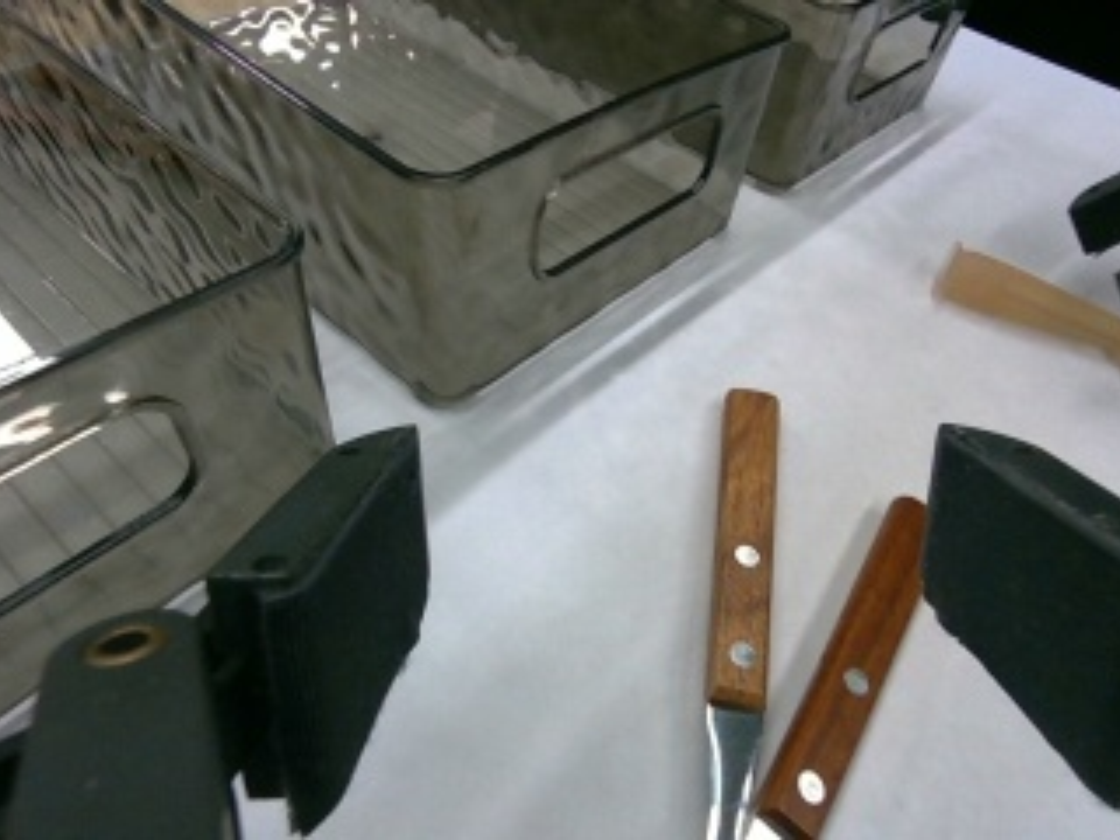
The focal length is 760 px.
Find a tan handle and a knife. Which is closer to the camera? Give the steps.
Tan handle: at (810, 768), depth ≈ 15.6 cm
Knife: at (754, 411), depth ≈ 22.3 cm
Compare the depths: 15.6 < 22.3
Closer to the camera: tan handle
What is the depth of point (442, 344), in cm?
20.3
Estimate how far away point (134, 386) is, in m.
0.130
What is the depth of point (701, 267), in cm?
28.3
